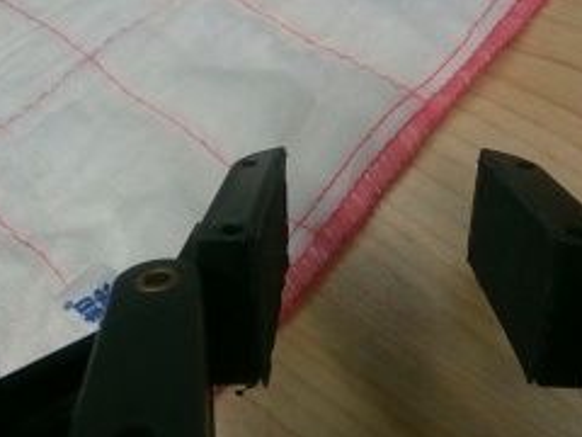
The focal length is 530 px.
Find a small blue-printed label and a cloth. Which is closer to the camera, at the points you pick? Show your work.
Small blue-printed label: at (86, 297), depth ≈ 12.0 cm
Cloth: at (93, 35), depth ≈ 16.3 cm
Comparison: 12.0 < 16.3
Closer to the camera: small blue-printed label
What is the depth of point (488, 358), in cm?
10.8
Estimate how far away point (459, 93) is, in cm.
14.2
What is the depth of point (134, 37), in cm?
16.1
